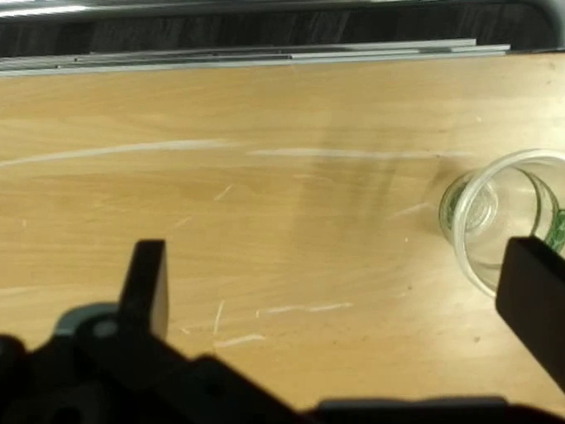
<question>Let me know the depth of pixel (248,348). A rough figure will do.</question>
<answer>It's 49 cm away.</answer>
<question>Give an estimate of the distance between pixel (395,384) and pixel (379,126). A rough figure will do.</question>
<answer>Close to 21 cm.</answer>
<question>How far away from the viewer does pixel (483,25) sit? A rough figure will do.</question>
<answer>Close to 137 cm.</answer>
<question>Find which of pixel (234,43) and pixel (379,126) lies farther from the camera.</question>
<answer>Pixel (234,43) sits farther back.</answer>
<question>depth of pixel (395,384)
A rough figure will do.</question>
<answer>The depth is 50 cm.</answer>
